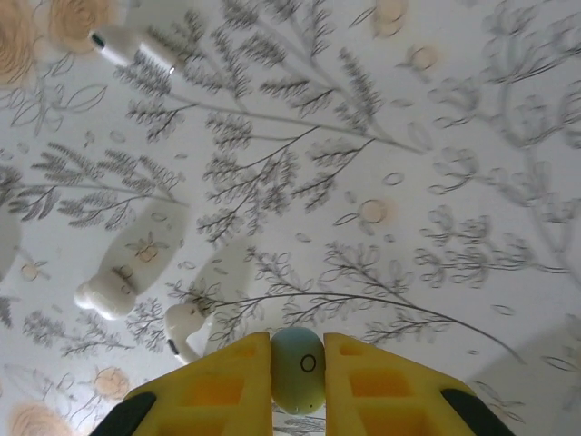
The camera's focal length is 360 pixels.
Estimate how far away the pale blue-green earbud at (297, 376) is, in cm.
8.3
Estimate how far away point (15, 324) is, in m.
0.172
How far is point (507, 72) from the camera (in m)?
0.115
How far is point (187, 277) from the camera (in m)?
0.150
